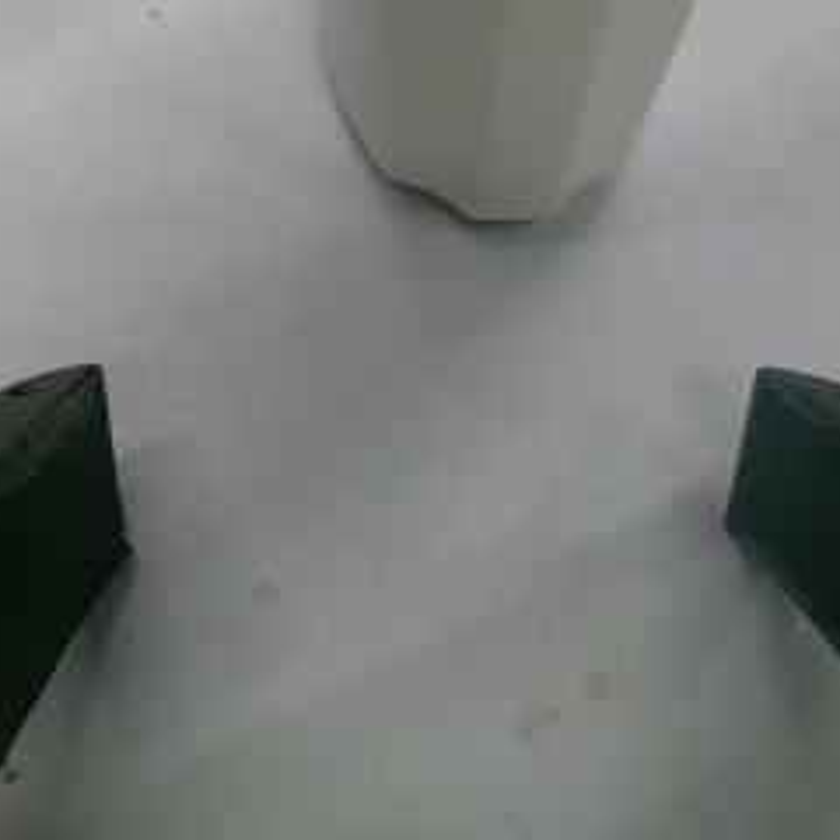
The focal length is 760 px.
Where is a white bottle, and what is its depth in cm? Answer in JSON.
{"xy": [495, 89], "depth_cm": 10.0}
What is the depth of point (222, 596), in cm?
9.8
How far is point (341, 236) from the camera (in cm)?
12.3
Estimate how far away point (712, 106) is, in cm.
13.8
